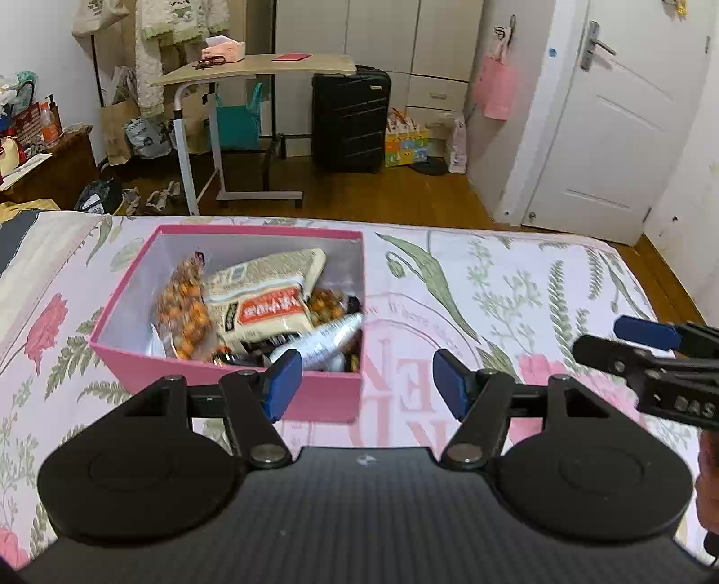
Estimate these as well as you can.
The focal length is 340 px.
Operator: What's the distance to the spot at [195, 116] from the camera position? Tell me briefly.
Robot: Close to 1.23 metres.
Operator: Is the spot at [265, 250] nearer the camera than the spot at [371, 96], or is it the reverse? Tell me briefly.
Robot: the spot at [265, 250]
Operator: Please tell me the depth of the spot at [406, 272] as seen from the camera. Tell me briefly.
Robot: It's about 0.52 metres away.
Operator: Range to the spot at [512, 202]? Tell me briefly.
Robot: That's 1.39 metres.
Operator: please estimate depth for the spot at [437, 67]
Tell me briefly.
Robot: Estimated at 1.49 metres.
